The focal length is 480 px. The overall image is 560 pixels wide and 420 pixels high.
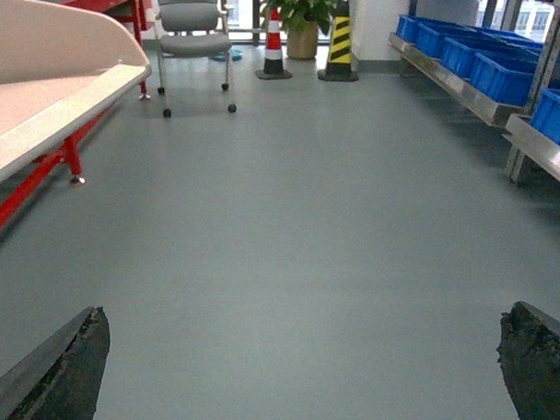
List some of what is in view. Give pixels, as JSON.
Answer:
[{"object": "office chair", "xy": [193, 4]}]

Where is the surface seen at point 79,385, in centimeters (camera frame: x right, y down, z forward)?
(-3.4, 3.0, 7.8)

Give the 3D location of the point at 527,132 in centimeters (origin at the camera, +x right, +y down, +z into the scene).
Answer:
(107.0, -33.7, 215.2)

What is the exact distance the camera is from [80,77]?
302 mm

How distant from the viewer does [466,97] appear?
106.72 inches

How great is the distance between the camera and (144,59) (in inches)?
14.18

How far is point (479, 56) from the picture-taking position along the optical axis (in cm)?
266.8

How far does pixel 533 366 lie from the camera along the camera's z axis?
8.8 cm

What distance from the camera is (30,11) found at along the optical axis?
0.294 m

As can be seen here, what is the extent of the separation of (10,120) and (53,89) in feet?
0.119

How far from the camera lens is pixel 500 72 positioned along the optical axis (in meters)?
2.430

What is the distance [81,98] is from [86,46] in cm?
5.5

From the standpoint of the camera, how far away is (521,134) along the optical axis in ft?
7.188
